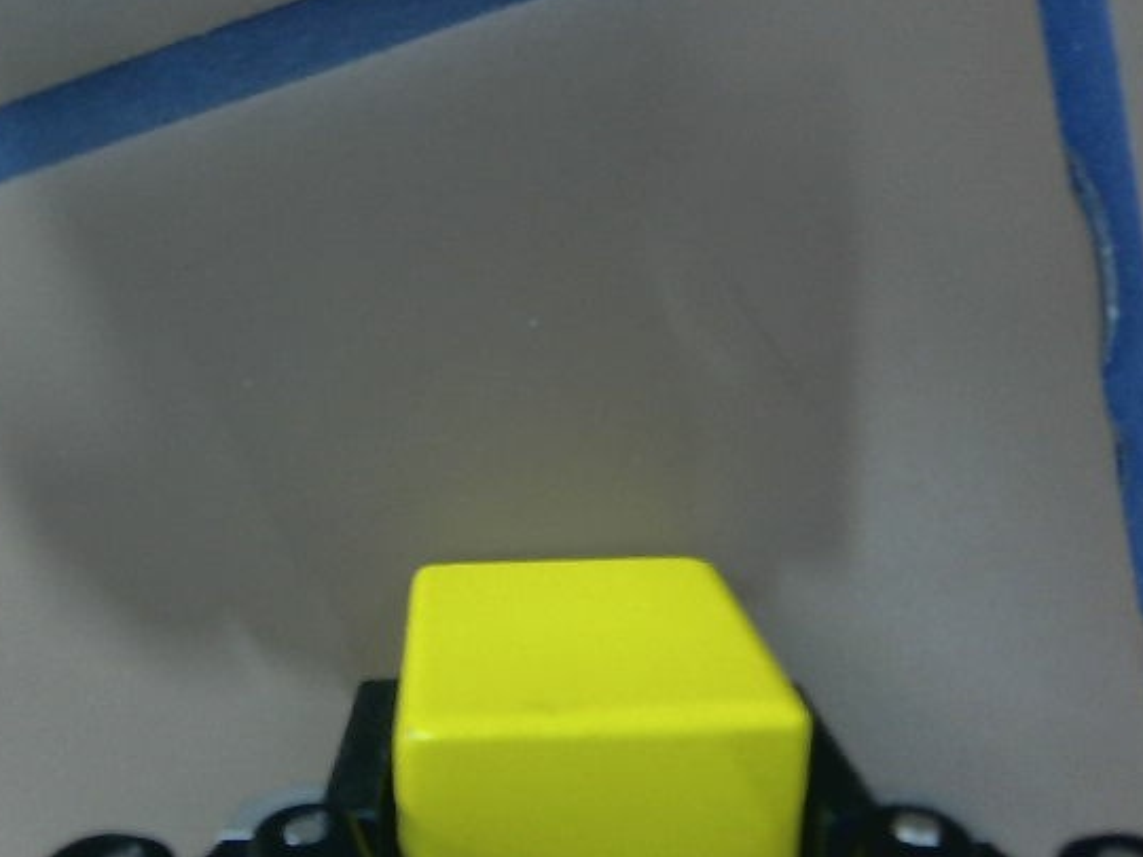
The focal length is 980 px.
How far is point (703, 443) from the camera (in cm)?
15.8
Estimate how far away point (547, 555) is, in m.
0.162
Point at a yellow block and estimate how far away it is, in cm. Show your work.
Position in the image: (591, 724)
Edges: (392, 740), (813, 740)
Apparent size = 813 − 392 = 421 px
Real size ≈ 5.0 cm
Depth = focal length × real size / apparent size = 980 × 5.0 / 421 = 11.6 cm
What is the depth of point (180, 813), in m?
0.171
